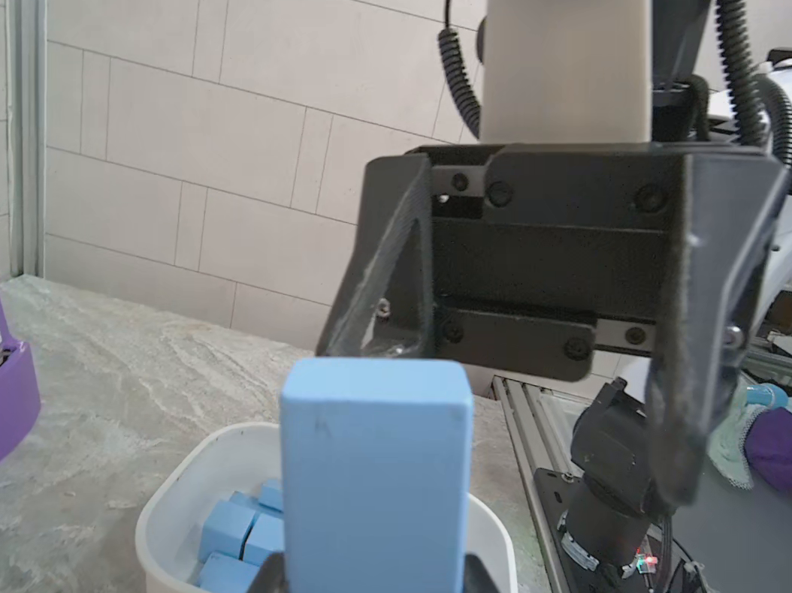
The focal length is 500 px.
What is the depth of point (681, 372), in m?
0.087
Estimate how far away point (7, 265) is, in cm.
70.3
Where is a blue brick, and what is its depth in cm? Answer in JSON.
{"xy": [230, 519], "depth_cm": 36.2}
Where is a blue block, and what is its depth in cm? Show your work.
Location: (376, 422)
Endpoints: (285, 536), (464, 536)
Span in the image = 464 - 285 = 179 px
Real span ≈ 2.8 cm
Distance from the camera = focal length * real span / span in the image = 500 * 2.8 / 179 = 7.8 cm
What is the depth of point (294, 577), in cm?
8.1
